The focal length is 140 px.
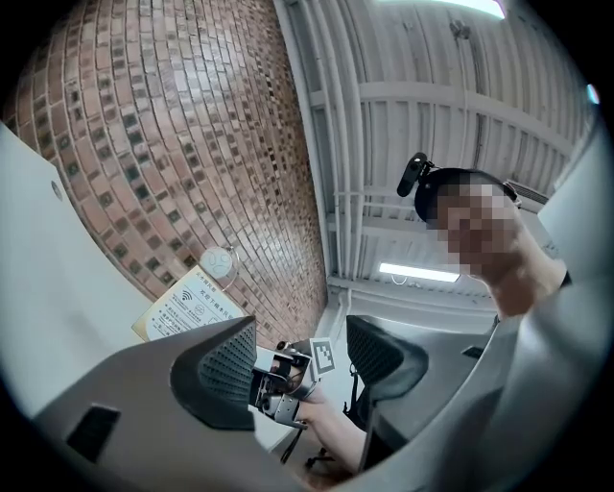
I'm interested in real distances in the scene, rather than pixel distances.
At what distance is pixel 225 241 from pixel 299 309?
4.692ft

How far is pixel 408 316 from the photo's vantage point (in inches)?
95.87

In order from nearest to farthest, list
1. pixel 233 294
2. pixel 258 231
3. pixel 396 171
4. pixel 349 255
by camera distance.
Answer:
pixel 233 294, pixel 258 231, pixel 396 171, pixel 349 255

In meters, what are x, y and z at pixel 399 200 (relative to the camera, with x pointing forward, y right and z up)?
(1.758, 1.350, 0.584)

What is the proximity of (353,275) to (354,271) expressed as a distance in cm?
11.5

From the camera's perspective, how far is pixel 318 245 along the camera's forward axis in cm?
201.9

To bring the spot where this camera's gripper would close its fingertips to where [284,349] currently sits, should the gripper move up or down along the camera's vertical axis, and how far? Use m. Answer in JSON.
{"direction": "down", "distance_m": 0.136}

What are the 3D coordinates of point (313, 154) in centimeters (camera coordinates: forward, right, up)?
(142.6, 11.8, 95.1)

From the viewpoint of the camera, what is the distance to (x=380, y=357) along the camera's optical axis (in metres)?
0.055

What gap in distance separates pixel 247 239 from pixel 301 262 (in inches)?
33.50

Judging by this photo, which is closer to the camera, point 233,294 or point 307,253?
point 233,294

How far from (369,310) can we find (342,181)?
264.2 centimetres

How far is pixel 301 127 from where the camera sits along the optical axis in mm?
1175

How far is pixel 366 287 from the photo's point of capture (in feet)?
8.481

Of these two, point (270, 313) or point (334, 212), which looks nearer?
point (270, 313)

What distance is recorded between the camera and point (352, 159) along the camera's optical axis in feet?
4.590

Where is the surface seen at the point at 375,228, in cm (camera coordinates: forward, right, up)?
(197.5, 106.4, 20.6)

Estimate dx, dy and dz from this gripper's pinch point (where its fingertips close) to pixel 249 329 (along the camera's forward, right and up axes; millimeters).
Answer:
(-32, -40, 0)

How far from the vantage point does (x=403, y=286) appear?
2.534 m

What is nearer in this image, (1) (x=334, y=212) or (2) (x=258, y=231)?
(2) (x=258, y=231)

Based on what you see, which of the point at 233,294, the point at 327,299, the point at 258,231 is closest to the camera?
the point at 233,294

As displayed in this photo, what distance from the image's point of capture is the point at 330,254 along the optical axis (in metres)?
2.780

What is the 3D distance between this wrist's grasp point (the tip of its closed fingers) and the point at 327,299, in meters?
3.358

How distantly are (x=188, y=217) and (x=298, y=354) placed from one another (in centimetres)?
64.2

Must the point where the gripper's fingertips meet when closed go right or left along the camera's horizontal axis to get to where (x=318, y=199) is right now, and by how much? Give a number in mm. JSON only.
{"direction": "right", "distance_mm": 184}

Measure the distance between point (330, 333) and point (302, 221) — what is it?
2266mm

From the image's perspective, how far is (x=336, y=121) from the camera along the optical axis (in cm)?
119.1
